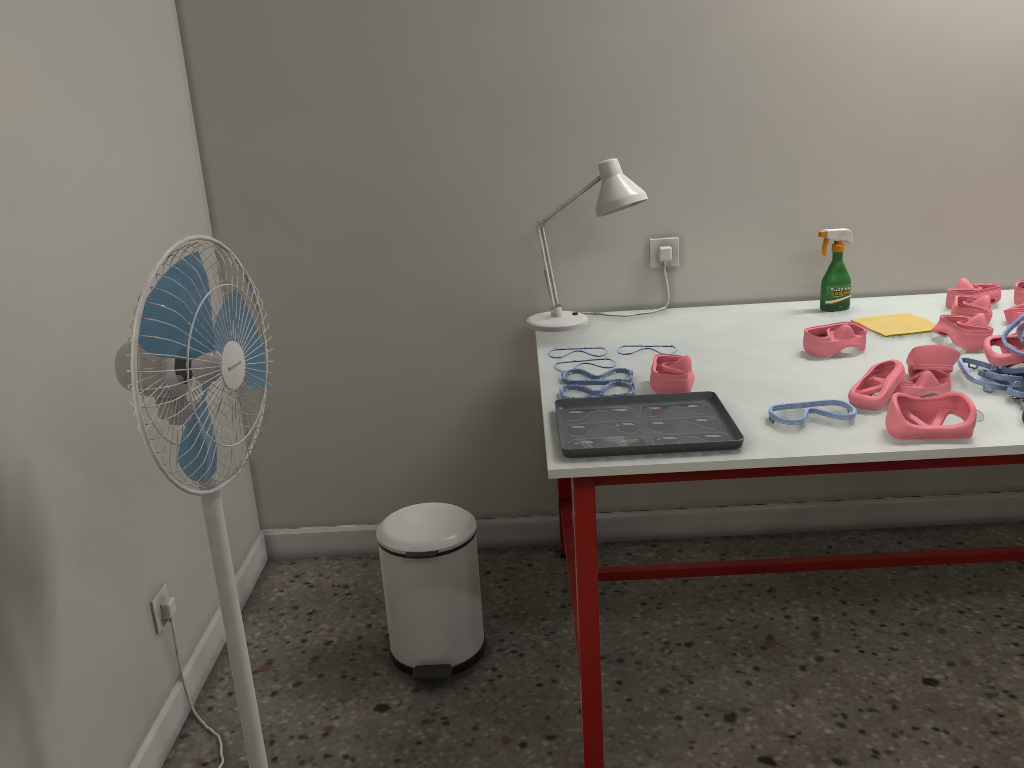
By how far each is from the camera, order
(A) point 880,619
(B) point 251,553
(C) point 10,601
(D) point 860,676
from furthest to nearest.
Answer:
(B) point 251,553
(A) point 880,619
(D) point 860,676
(C) point 10,601

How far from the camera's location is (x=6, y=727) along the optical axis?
147.5cm

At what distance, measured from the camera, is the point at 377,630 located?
8.154 ft

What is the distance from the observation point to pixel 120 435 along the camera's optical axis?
6.368 feet

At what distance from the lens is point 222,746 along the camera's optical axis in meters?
2.07

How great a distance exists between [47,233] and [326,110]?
987 millimetres

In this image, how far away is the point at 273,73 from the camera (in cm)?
245.1

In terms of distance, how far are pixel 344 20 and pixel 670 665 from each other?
1866mm

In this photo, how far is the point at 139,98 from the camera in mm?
2134

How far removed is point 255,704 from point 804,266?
1.86 m

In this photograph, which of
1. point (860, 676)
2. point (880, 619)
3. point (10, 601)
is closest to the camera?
point (10, 601)

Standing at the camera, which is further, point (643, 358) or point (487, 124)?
point (487, 124)

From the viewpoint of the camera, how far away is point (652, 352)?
7.316ft

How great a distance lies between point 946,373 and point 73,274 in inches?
68.86

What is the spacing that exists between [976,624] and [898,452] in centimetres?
105.7

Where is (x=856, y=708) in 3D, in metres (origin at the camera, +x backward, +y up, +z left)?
(-2.076, -0.739, -0.785)

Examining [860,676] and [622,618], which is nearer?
[860,676]

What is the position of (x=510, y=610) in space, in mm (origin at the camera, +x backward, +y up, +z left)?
(-2542, -632, 4)

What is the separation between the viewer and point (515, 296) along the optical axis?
2.64m

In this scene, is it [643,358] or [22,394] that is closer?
[22,394]

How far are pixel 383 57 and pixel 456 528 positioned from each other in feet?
4.14

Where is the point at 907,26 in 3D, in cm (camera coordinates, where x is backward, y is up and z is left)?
(-241.3, 94.7, -104.7)

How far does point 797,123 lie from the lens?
249.1cm
